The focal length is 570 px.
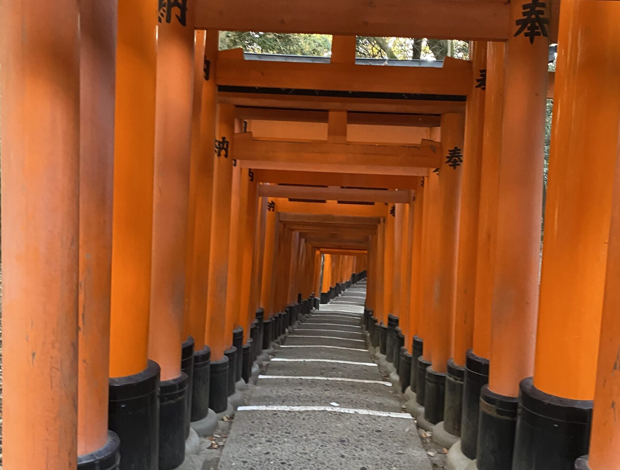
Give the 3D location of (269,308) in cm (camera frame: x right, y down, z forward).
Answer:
(-77, 140, 1081)

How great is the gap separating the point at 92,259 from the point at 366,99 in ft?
11.7

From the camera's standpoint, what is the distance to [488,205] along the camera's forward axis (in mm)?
4156

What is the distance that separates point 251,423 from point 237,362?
159cm

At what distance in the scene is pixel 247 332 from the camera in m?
7.76

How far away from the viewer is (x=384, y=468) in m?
4.37

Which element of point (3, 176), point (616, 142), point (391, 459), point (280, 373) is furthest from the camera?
point (280, 373)

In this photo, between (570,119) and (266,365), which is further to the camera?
(266,365)

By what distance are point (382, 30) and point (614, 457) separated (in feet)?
8.72

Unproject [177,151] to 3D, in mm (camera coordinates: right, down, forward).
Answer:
(-871, -547, 3721)

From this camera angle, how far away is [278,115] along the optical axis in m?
6.67

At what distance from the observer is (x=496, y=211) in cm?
389

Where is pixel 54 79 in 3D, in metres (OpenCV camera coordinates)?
(-0.82, -0.50, 1.83)

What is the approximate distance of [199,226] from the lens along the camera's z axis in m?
5.18

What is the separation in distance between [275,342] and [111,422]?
8.74 meters

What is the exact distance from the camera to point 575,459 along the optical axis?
2.61m

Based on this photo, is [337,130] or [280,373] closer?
[337,130]

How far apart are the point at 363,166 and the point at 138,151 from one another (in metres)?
3.23

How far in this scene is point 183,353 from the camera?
4465 mm

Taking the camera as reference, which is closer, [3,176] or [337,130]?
[3,176]

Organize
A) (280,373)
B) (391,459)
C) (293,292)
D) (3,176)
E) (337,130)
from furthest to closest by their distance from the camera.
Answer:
(293,292), (280,373), (337,130), (391,459), (3,176)

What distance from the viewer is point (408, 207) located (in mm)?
8883

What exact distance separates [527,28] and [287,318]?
11.0 meters
